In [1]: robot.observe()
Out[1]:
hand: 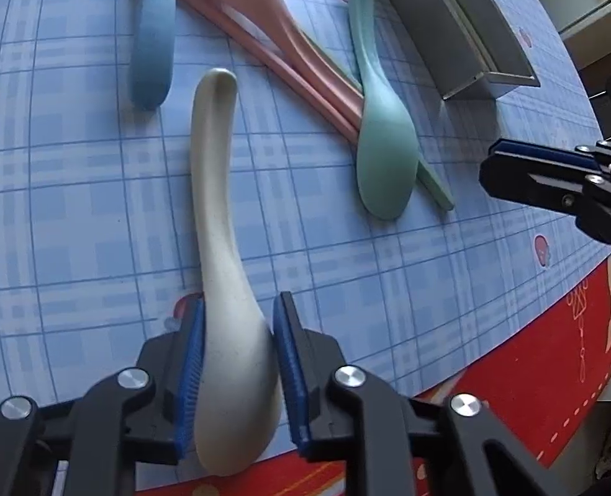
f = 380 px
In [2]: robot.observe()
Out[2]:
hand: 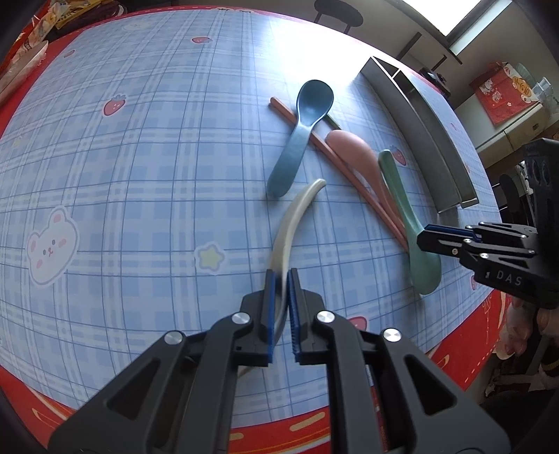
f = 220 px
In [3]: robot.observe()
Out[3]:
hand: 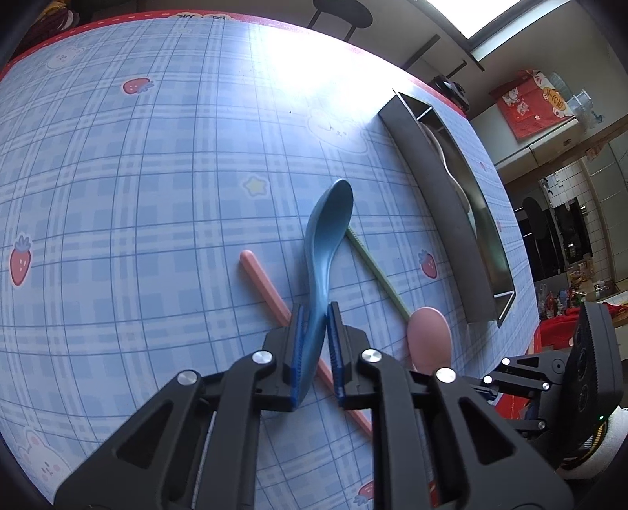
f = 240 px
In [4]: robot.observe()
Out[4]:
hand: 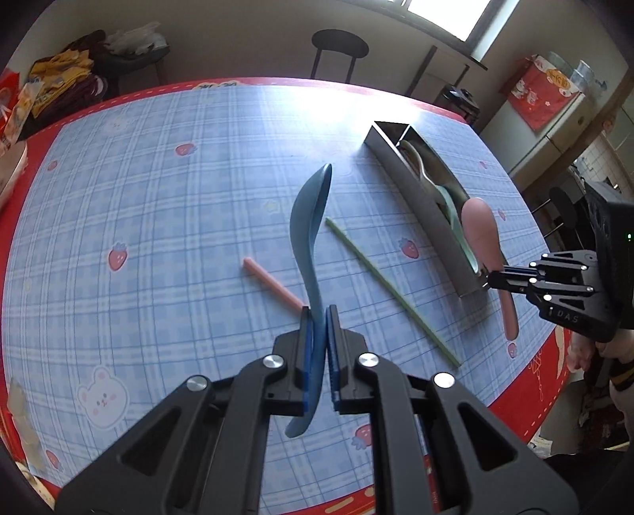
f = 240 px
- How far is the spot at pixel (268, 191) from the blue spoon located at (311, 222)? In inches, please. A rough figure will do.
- 7 inches
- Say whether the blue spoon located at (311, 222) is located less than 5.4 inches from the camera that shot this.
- yes
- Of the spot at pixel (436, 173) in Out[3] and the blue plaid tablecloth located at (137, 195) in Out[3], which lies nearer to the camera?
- the blue plaid tablecloth located at (137, 195) in Out[3]
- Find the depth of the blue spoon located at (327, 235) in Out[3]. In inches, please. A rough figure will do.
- 6 inches
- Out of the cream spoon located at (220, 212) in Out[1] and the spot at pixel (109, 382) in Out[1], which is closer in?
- the spot at pixel (109, 382) in Out[1]
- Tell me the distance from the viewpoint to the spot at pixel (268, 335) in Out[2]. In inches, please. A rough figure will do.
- 3 inches
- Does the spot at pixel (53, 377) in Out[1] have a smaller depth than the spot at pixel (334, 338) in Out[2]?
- no
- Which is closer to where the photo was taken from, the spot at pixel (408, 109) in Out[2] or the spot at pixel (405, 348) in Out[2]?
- the spot at pixel (405, 348) in Out[2]
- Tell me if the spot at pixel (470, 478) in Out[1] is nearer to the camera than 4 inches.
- yes
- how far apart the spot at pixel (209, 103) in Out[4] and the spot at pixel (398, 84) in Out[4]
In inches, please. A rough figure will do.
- 53 inches
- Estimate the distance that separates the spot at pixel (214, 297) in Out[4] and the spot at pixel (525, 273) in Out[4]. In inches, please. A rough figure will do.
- 11 inches
